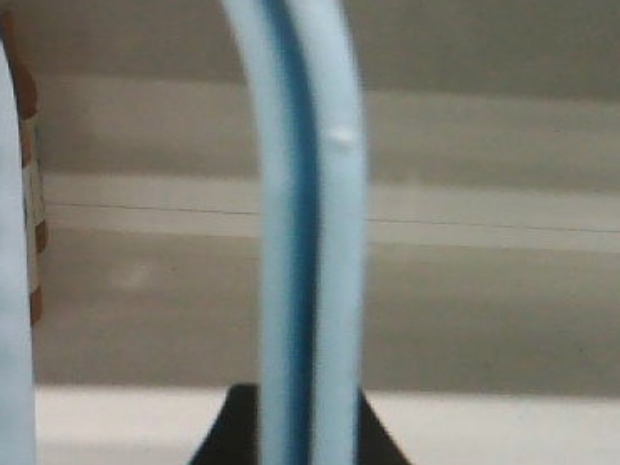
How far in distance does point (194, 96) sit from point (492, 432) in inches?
12.80

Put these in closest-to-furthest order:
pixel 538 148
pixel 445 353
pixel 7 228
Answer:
pixel 7 228
pixel 445 353
pixel 538 148

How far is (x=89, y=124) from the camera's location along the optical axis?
61.4 cm

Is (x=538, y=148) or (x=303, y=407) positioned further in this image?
(x=538, y=148)

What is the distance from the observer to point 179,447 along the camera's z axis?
1.420 feet

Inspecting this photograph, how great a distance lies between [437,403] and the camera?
479 millimetres

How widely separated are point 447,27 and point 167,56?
202 mm

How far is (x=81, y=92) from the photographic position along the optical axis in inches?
23.65

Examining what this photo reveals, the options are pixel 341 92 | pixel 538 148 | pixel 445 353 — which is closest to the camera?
pixel 341 92

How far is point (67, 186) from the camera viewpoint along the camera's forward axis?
63.3cm

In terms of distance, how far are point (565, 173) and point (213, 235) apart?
0.28m

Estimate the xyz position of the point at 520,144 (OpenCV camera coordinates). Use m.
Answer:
(0.163, -0.068, 0.641)

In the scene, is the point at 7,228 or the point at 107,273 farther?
the point at 107,273

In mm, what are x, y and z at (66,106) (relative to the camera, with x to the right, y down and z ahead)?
(-180, -93, 605)

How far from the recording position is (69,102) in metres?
0.60

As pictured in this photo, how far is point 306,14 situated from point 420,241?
1.936 feet

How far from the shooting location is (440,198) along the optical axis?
0.66 m

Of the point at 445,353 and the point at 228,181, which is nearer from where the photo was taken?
the point at 445,353

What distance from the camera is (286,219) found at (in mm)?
82

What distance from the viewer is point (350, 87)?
0.269ft

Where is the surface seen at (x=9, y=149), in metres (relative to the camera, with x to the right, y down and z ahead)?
(-0.085, -0.023, 0.232)

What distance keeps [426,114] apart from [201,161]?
17.7 cm

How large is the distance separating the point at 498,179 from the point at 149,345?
0.31 metres
